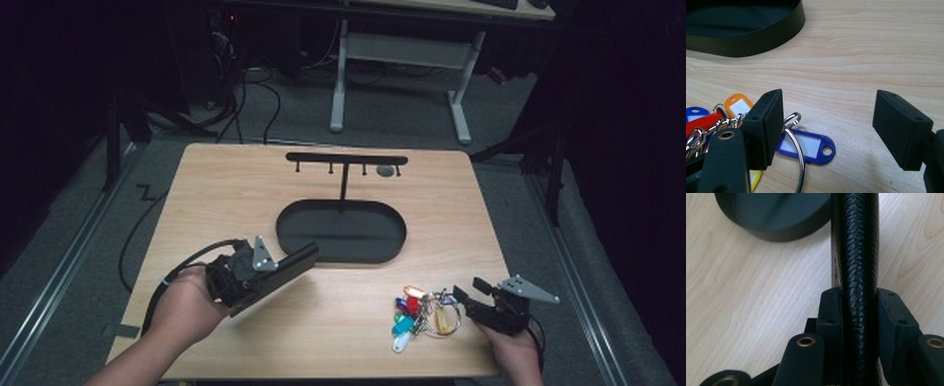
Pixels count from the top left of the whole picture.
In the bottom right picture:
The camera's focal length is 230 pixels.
Please compute the straight-line distance between the case @ (855,247) and the spot at pixel (707,232).
25.4 cm.
distance from camera to the spot at pixel (909,195)?
22.0 cm.
How much farther away does the spot at pixel (707,232) sit than the case @ (855,247)?
19.8 cm.
Quick one: the spot at pixel (806,354) or the spot at pixel (730,360), which is farther out from the camera?
The spot at pixel (730,360).
How distant is the spot at pixel (769,254) from the spot at pixel (918,279)?
16.1 cm.
